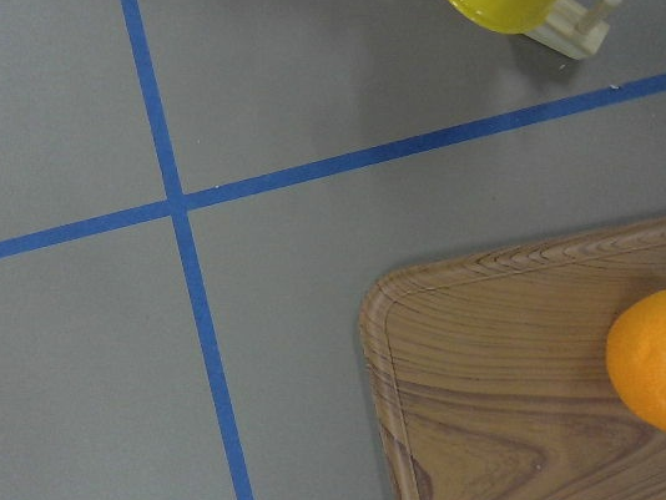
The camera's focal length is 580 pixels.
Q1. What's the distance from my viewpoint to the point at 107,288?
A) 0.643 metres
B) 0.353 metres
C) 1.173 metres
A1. B

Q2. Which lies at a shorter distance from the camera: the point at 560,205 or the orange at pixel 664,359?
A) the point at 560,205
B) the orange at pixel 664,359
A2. B

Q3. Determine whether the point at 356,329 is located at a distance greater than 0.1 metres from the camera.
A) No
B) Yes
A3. B

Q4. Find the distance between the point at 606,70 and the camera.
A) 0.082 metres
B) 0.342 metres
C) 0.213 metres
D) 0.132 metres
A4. B

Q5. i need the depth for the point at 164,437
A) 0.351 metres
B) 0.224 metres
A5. A

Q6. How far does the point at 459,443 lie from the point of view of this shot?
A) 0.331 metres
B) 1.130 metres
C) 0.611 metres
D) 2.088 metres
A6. A

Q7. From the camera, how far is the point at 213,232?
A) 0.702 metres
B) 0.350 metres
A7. B

